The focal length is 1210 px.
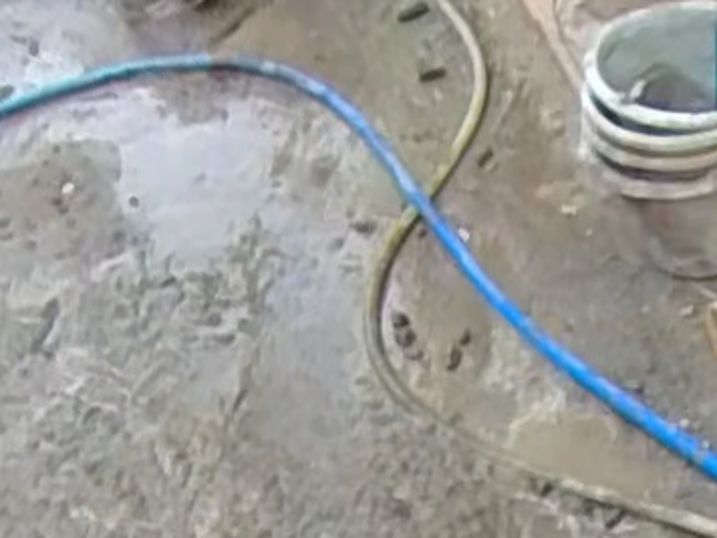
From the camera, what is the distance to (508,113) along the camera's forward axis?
6.833ft

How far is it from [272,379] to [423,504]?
39.0 centimetres

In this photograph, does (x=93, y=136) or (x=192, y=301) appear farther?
(x=93, y=136)

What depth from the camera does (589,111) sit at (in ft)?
5.10

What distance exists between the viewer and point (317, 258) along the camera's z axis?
2.04 metres

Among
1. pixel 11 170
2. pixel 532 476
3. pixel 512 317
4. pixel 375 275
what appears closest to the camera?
pixel 532 476

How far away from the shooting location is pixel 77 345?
2022 mm

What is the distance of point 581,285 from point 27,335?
2.859ft

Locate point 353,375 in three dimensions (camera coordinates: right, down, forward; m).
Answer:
(-0.004, 0.154, 1.783)

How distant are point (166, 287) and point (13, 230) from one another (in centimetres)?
34.9

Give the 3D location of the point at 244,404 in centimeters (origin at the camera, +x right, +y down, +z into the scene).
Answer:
(-15.3, 19.1, 176.8)

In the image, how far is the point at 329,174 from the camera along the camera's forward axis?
7.194ft

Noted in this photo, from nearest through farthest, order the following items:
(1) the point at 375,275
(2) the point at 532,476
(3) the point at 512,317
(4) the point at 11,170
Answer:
(2) the point at 532,476
(3) the point at 512,317
(1) the point at 375,275
(4) the point at 11,170

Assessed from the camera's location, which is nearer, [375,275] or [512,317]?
[512,317]

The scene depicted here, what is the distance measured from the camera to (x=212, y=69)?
2461mm

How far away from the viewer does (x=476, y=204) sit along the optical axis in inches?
80.83

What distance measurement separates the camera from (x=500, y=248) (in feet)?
6.09

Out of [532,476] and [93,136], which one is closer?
[532,476]

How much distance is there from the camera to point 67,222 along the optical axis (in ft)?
7.36

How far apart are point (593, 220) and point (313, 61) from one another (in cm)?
78.6

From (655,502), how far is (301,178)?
983 mm

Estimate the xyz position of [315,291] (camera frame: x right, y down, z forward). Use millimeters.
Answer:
(-62, 36, 1971)

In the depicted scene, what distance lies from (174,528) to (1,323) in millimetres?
634
